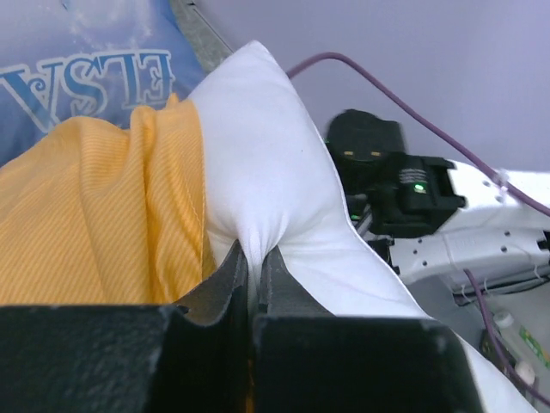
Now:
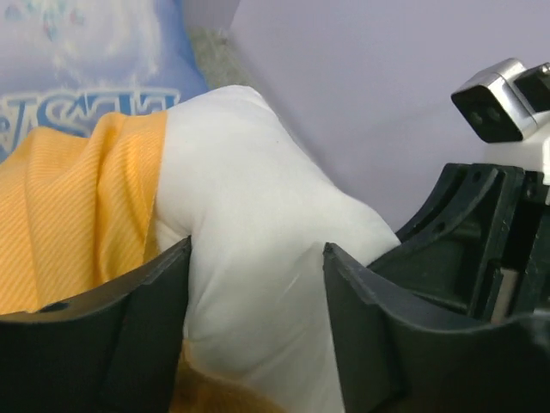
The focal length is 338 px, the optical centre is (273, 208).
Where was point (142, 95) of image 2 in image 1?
[141, 55]
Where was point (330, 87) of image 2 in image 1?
[295, 40]
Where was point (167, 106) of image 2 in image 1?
[161, 64]
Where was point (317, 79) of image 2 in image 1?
[283, 34]
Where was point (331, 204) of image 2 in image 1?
moved
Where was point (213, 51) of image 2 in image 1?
[184, 13]
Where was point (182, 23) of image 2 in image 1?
out of view
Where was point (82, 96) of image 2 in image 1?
[95, 58]
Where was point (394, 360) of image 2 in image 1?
on the gripper
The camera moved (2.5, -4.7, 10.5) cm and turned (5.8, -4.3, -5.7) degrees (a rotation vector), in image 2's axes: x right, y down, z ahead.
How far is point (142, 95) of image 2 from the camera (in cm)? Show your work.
Same point in image 1: (141, 55)
Lens distortion: small
Without the rotation = (141, 55) rotated by (-5.8, 4.3, 5.7) degrees = (187, 87)
Shift in x = 187 − 142 = 45 px
Pixels from centre = 187 − 273 = -86 px
Depth = (focal length × move right − pixels from centre × move ahead) ÷ shift = (338 × 2.5 − (-86) × 10.5) ÷ 45 = (845 − (-903)) ÷ 45 = 1748 ÷ 45 = 38.8 cm
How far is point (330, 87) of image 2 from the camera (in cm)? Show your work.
Same point in image 1: (295, 40)
Lens distortion: small
Without the rotation = (295, 40) rotated by (-5.8, 4.3, 5.7) degrees = (334, 83)
Shift in x = 334 − 330 = 4 px, too small to triangulate
Estimated depth ≈ 68.6 cm
